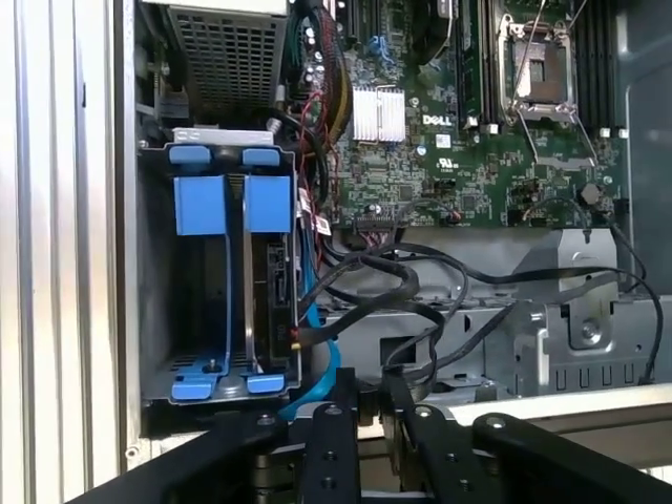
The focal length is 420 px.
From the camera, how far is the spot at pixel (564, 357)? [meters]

That's 0.285 meters.

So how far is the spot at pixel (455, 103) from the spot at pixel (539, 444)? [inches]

Approximately 12.8 inches.

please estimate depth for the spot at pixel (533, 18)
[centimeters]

Around 37.6 centimeters.

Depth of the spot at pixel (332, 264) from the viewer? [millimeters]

326 millimeters.

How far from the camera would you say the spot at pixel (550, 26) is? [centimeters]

Maybe 37.9 centimeters.

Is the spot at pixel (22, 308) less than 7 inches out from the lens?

No.

